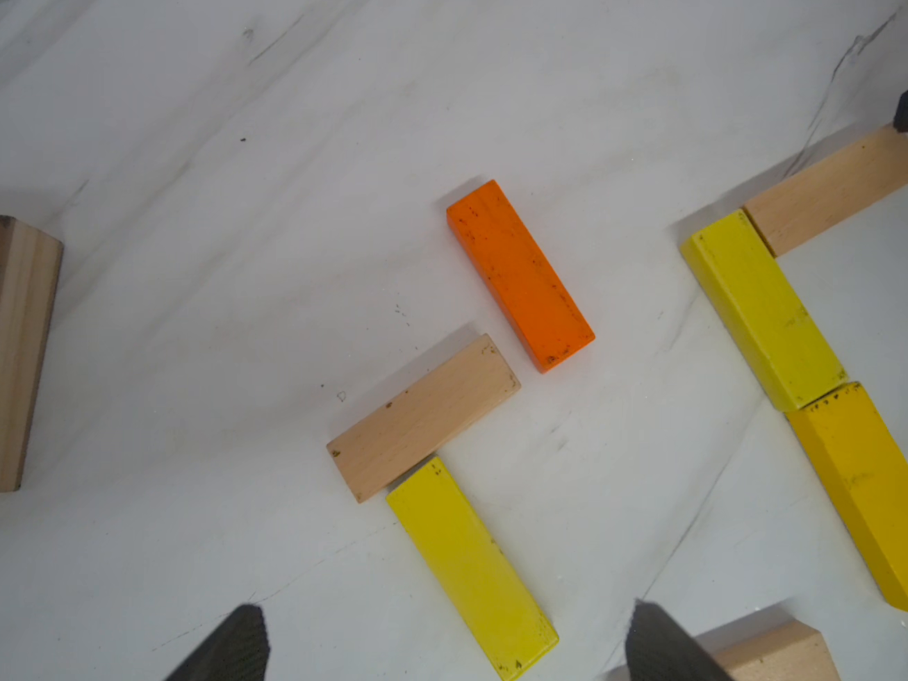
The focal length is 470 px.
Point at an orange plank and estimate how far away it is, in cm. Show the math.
Position in the image: (519, 275)
Opposite edges: (467, 194), (569, 357)
Apparent size = sqrt((569 - 467)^2 + (357 - 194)^2) = 192 px
Real size ≈ 8.8 cm
Distance from the camera = focal length * real size / apparent size = 470 * 8.8 / 192 = 21.5 cm
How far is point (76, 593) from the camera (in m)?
0.22
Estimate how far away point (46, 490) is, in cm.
22.6
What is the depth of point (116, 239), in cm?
24.6
